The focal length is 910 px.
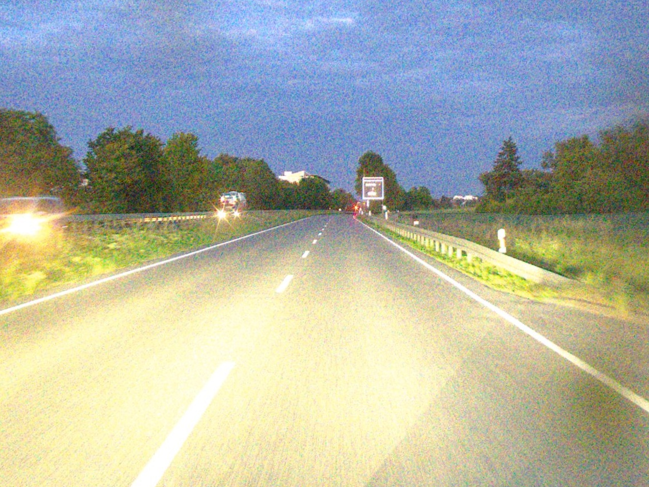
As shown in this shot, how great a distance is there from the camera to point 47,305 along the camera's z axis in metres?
13.9

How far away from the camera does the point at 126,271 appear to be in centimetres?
2103

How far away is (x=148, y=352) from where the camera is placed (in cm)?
952

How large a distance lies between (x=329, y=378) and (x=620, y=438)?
283cm

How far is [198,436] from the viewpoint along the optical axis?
246 inches

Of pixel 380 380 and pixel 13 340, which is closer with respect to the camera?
pixel 380 380

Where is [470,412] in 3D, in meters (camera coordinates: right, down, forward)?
(1.10, 1.21, 6.90)

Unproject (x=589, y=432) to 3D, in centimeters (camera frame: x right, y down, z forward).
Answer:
(184, 125, 633)

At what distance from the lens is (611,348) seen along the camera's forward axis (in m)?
10.2

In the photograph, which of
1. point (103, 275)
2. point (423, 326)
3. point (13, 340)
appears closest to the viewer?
point (13, 340)

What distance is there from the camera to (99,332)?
11.1 meters

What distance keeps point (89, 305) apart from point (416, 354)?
20.7 ft

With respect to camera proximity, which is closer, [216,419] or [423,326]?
[216,419]

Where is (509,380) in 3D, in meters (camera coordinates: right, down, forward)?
(1.67, 1.18, 8.24)

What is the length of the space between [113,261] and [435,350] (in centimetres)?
1309

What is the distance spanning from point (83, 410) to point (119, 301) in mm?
7737

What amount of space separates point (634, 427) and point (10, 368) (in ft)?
18.3

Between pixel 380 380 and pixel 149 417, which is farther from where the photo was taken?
pixel 380 380

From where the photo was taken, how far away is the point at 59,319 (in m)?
12.2

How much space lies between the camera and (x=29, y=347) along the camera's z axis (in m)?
9.85

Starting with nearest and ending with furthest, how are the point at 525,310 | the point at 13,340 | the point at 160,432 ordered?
the point at 160,432, the point at 13,340, the point at 525,310

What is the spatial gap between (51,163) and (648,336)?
2940 inches

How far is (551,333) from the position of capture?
37.1 ft
